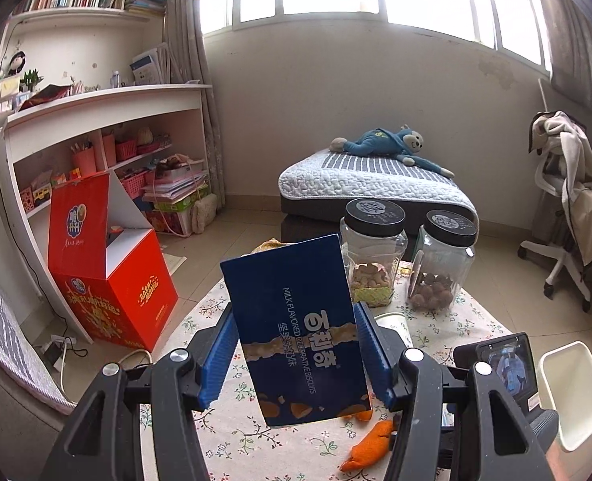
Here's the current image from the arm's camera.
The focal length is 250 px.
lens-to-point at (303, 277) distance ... 10.2 cm
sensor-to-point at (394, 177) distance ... 63.1 cm
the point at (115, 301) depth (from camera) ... 47.6 cm
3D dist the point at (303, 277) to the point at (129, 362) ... 73.5 cm
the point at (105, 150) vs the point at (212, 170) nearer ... The point at (105, 150)
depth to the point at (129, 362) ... 53.4 cm
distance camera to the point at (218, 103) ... 114.4 cm
